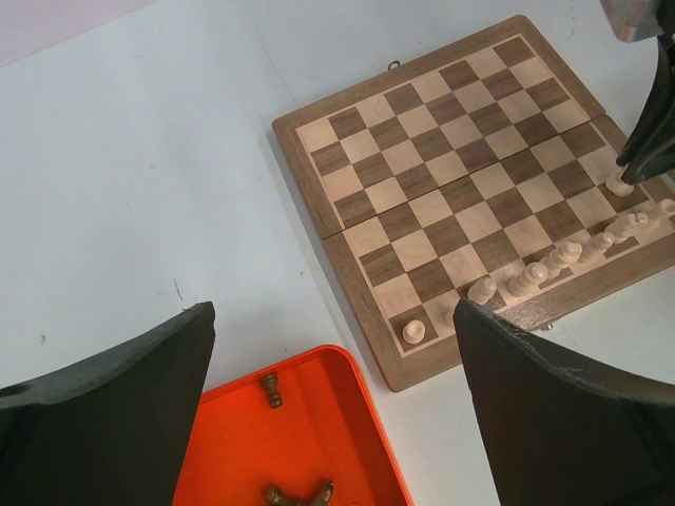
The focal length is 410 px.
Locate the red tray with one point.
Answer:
(316,422)

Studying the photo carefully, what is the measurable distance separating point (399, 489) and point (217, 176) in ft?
1.10

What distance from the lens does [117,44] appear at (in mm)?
504

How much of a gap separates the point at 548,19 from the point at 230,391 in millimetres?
503

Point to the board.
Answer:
(322,211)

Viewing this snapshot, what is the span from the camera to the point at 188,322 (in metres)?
0.12

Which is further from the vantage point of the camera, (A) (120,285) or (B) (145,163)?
(B) (145,163)

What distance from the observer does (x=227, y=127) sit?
44.8cm

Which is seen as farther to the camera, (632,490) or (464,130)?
(464,130)

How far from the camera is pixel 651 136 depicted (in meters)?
0.26

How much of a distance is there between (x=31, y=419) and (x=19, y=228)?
481mm

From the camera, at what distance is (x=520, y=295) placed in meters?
0.33

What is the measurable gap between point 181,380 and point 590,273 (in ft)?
1.08

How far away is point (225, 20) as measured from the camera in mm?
498

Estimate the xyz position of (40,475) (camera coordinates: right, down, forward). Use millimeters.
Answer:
(-47, 34, 64)

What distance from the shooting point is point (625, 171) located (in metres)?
0.29

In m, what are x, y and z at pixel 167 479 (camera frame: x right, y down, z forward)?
(-0.046, 0.059, 0.107)

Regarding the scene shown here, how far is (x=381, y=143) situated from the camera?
392 millimetres

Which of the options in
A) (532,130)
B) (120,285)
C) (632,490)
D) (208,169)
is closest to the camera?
(632,490)
